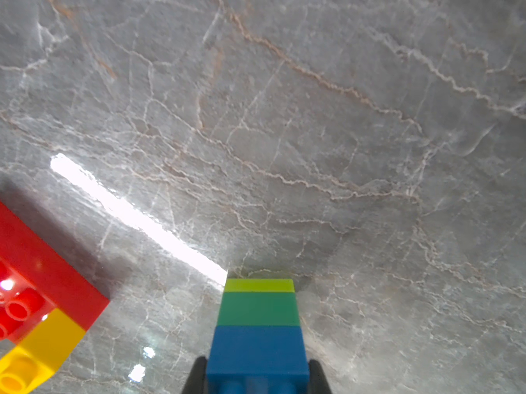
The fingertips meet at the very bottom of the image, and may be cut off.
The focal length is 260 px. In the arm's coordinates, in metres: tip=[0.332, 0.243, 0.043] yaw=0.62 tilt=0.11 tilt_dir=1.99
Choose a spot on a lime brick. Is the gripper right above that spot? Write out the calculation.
Lime brick: pixel (259, 285)
Spot straight below the gripper: (255, 376)
Gap right in the picture ≈ 0.002 m
Gap up in the picture ≈ 0.017 m
Picture right, in the arm's axes = (cos(yaw), sin(yaw)) = (cos(0.62), sin(0.62)) = (0.814, 0.581)
Picture up, in the arm's axes = (-sin(yaw), cos(yaw)) = (-0.581, 0.814)
Move = gap right * picture right + gap up * picture up = 0.002 * (0.814, 0.581) + 0.017 * (-0.581, 0.814) = (-0.008, 0.015) m
Goal = tip + move = (0.332, 0.243) + (-0.008, 0.015) = (0.324, 0.258) m
Distance to move = sqrt((-0.008)^2 + 0.015^2) = 0.017 m
Lined up (within 0.02 m)? 0.017 < 0.02, so yes
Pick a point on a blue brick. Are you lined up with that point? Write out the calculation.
Blue brick: pixel (257, 348)
Spot straight below the gripper: (255, 376)
Gap right in the picture ≈ 0.000 m
Gap up in the picture ≈ 0.014 m
Picture right, in the arm's axes = (cos(yaw), sin(yaw)) = (cos(0.62), sin(0.62)) = (0.814, 0.581)
Picture up, in the arm's axes = (-sin(yaw), cos(yaw)) = (-0.581, 0.814)
Move = gap right * picture right + gap up * picture up = 0.000 * (0.814, 0.581) + 0.014 * (-0.581, 0.814) = (-0.008, 0.011) m
Goal = tip + move = (0.332, 0.243) + (-0.008, 0.011) = (0.324, 0.254) m
Distance to move = sqrt((-0.008)^2 + 0.011^2) = 0.014 m
Lined up (within 0.02 m)? 0.014 < 0.02, so yes
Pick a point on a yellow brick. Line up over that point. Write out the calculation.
Yellow brick: pixel (36, 356)
Spot straight below the gripper: (255, 376)
Gap right in the picture ≈ -0.079 m
Gap up in the picture ≈ 0.006 m
Picture right, in the arm's axes = (cos(yaw), sin(yaw)) = (cos(0.62), sin(0.62)) = (0.814, 0.581)
Picture up, in the arm's axes = (-sin(yaw), cos(yaw)) = (-0.581, 0.814)
Move = gap right * picture right + gap up * picture up = -0.079 * (0.814, 0.581) + 0.006 * (-0.581, 0.814) = (-0.068, -0.041) m
Goal = tip + move = (0.332, 0.243) + (-0.068, -0.041) = (0.264, 0.202) m
Distance to move = sqrt((-0.068)^2 + (-0.041)^2) = 0.079 m
Lined up before moving (within 0.02 m)? 0.079 >= 0.02, so no
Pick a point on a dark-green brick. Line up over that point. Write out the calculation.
Dark-green brick: pixel (257, 309)
Spot straight below the gripper: (255, 376)
Gap right in the picture ≈ 0.002 m
Gap up in the picture ≈ 0.016 m
Picture right, in the arm's axes = (cos(yaw), sin(yaw)) = (cos(0.62), sin(0.62)) = (0.814, 0.581)
Picture up, in the arm's axes = (-sin(yaw), cos(yaw)) = (-0.581, 0.814)
Move = gap right * picture right + gap up * picture up = 0.002 * (0.814, 0.581) + 0.016 * (-0.581, 0.814) = (-0.008, 0.014) m
Goal = tip + move = (0.332, 0.243) + (-0.008, 0.014) = (0.324, 0.257) m
Distance to move = sqrt((-0.008)^2 + 0.014^2) = 0.016 m
Lined up before moving (within 0.02 m)? 0.016 < 0.02, so yes
